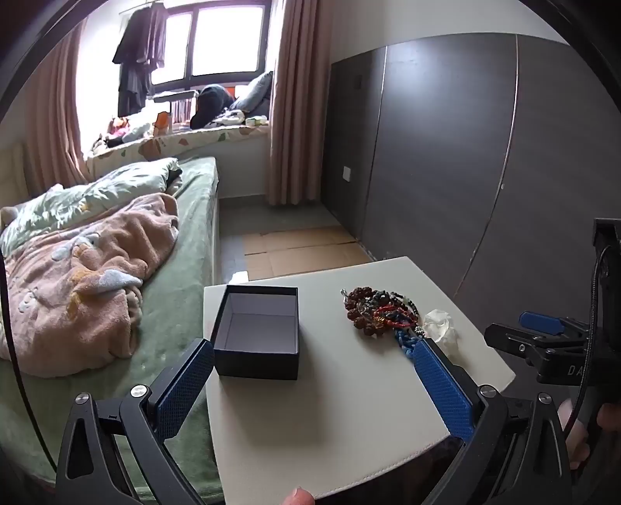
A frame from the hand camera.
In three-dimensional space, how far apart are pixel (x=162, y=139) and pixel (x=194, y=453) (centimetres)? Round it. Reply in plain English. That's roughly 182cm.
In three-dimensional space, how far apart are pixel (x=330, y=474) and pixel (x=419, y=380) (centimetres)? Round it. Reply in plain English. That's roughly 17cm.
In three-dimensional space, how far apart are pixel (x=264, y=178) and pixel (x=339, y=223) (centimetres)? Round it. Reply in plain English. That's roughly 67cm.
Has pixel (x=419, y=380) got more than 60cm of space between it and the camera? No.
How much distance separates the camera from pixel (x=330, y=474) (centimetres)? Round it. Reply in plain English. Depth: 18cm.
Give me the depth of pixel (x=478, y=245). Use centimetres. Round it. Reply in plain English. About 65cm from the camera.
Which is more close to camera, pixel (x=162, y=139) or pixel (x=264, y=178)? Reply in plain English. That's pixel (x=162, y=139).
